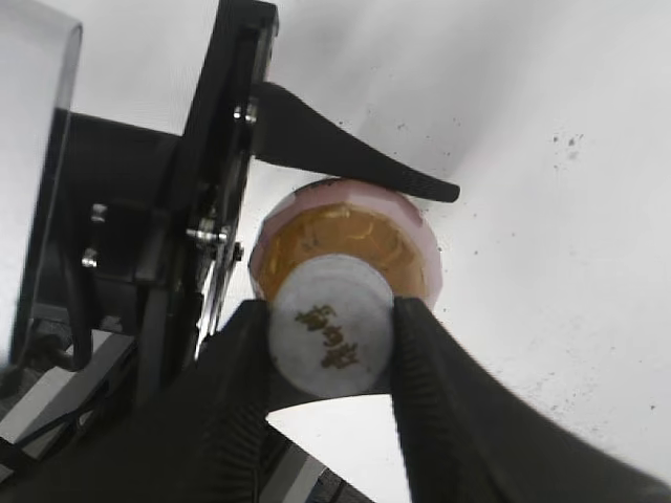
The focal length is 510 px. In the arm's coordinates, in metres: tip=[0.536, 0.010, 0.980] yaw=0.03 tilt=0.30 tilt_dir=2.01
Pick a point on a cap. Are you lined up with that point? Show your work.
Cap: at (331, 339)
Spot straight below the gripper: (333, 340)
Offset right in the picture ~ 0.001 m
Offset up in the picture ~ 0.005 m
Picture right, in the arm's axes = (cos(yaw), sin(yaw)) = (cos(0.03), sin(0.03)) = (1.000, 0.030)
Picture up, in the arm's axes = (-sin(yaw), cos(yaw)) = (-0.030, 1.000)
Move = offset right * picture right + offset up * picture up = 0.001 * (1.000, 0.030) + 0.005 * (-0.030, 1.000) = (0.001, 0.005) m
Target = tip + move = (0.536, 0.010) + (0.001, 0.005) = (0.537, 0.015) m
Distance to move = sqrt(0.001**2 + 0.005**2) = 0.005 m
Lined up (within 0.02 m)? 0.005 < 0.02, so yes
